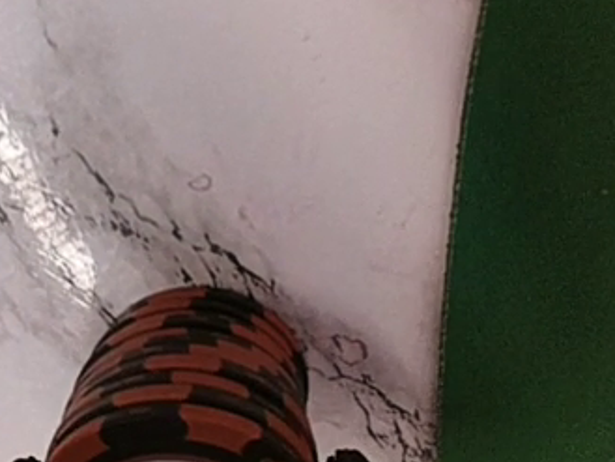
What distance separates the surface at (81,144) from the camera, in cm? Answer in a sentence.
The surface at (81,144) sits 10 centimeters from the camera.
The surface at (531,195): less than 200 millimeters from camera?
Yes.
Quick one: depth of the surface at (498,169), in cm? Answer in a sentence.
The depth of the surface at (498,169) is 11 centimeters.
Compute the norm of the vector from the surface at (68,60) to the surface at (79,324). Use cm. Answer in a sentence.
The surface at (79,324) lies at a distance from the surface at (68,60) of about 5 centimeters.
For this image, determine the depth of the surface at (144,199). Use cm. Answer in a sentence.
From the lens, the surface at (144,199) is about 11 centimeters away.
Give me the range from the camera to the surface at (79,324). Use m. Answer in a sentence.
The estimated depth of the surface at (79,324) from the camera is 0.11 meters.
